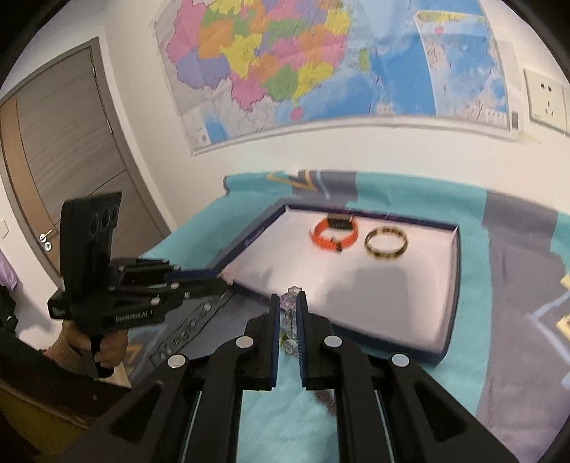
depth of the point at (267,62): 13.4 in
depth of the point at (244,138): 20.9 in
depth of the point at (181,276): 7.6 in
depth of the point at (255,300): 10.6 in
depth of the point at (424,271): 8.8 in
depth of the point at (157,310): 5.4 in
